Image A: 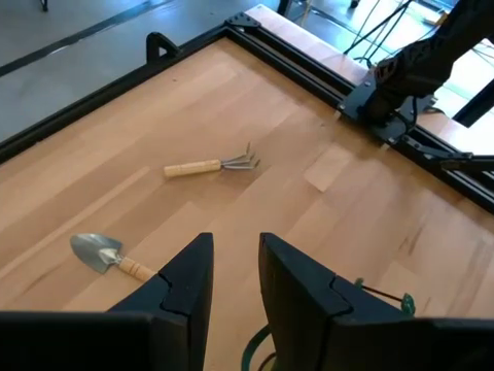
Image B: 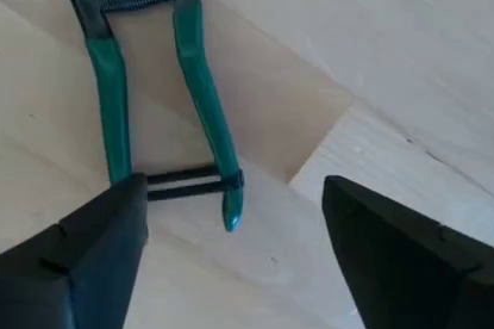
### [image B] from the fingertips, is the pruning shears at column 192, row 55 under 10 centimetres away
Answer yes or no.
Yes

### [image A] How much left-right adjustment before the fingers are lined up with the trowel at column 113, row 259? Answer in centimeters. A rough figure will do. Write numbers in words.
Left by thirteen centimetres

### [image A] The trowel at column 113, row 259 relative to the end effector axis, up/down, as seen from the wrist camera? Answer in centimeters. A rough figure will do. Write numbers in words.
Down by nineteen centimetres

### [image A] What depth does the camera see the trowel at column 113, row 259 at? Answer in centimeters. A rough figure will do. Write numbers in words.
Forty-five centimetres

